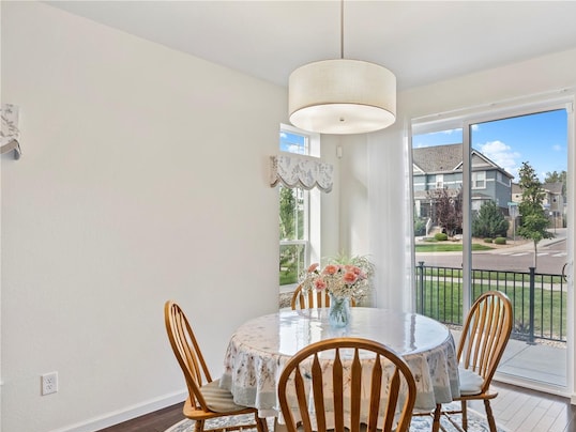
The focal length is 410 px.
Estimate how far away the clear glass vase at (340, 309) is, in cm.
220.5
